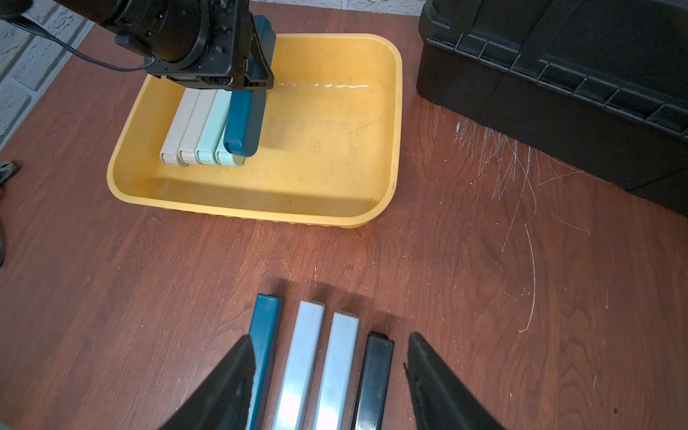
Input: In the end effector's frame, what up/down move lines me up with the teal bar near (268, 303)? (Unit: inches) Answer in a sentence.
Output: The up/down move of the end effector in its own frame that lines it up with the teal bar near (268, 303) is 4.4 in down.
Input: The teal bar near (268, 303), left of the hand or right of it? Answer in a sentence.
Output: To reach the teal bar near (268, 303), the hand has to go left.
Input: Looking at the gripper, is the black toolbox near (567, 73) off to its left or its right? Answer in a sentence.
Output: Relative to the end effector, the black toolbox near (567, 73) falls on the right.
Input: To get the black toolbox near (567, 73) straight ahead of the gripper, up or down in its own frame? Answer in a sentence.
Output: In the gripper's own frame, pointing straight at the black toolbox near (567, 73) requires the gripper to move up.
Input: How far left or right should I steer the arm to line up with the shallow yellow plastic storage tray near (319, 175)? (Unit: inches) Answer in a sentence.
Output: Laterally, the shallow yellow plastic storage tray near (319, 175) lies away from the gripper tips by 1.0 in left.
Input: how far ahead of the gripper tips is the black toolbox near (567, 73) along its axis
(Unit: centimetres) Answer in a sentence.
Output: Depth-wise, along the approach, the black toolbox near (567, 73) lies in front of the fingers by 19.3 cm.
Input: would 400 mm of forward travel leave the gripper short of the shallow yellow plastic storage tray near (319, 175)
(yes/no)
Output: no
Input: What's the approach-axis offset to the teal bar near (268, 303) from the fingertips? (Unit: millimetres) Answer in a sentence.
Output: The approach depth from the fingertips to the teal bar near (268, 303) is about 129 mm.
